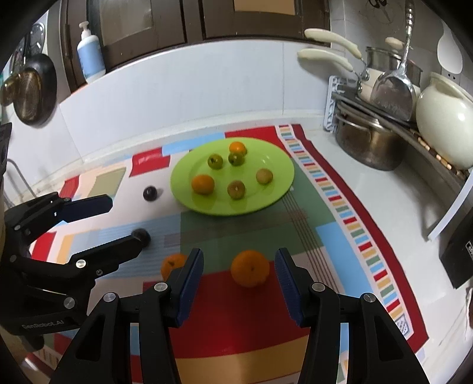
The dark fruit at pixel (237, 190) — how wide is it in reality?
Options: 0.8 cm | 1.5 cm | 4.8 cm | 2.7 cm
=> 2.7 cm
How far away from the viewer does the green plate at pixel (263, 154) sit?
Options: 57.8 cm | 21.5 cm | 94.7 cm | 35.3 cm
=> 35.3 cm
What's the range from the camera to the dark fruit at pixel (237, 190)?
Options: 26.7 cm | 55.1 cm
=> 26.7 cm
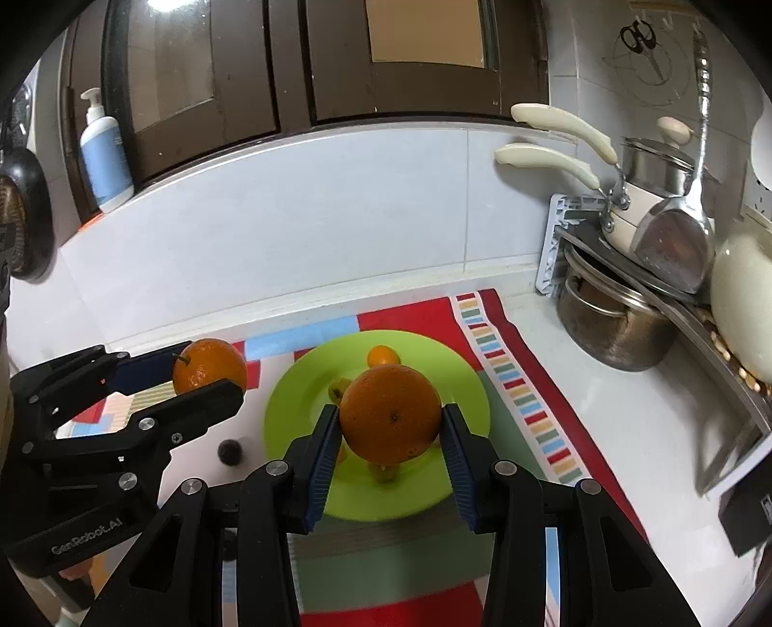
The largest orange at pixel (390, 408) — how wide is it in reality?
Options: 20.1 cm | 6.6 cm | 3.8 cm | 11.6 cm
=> 3.8 cm
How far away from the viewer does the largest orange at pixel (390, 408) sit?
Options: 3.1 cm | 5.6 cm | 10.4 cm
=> 10.4 cm
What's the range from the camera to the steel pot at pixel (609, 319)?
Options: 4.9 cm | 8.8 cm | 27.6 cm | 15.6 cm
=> 27.6 cm
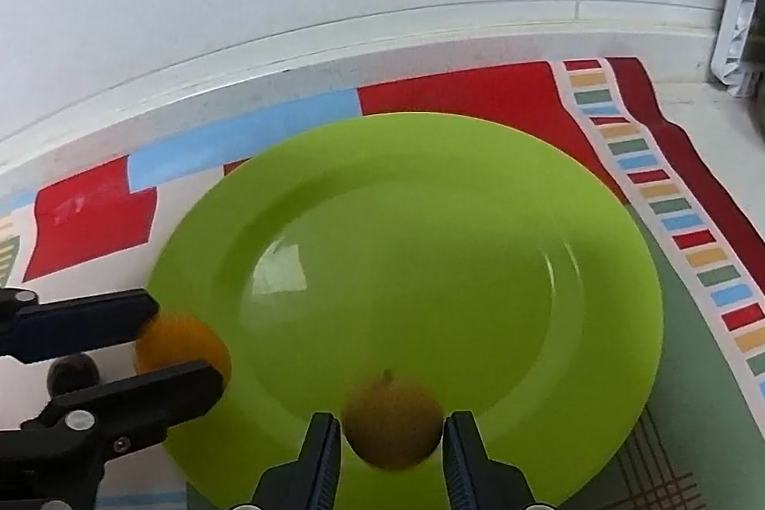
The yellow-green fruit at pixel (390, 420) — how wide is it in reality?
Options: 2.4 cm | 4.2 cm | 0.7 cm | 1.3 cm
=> 2.4 cm
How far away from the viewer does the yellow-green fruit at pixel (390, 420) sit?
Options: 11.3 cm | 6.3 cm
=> 11.3 cm
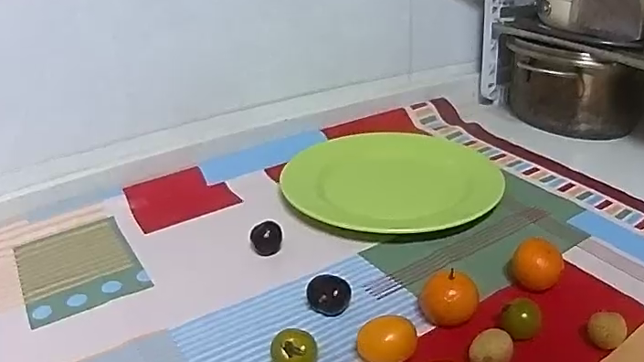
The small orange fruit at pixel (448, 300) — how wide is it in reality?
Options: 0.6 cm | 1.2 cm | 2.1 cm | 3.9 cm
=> 3.9 cm
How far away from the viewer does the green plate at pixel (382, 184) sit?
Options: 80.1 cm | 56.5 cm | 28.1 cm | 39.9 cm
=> 56.5 cm
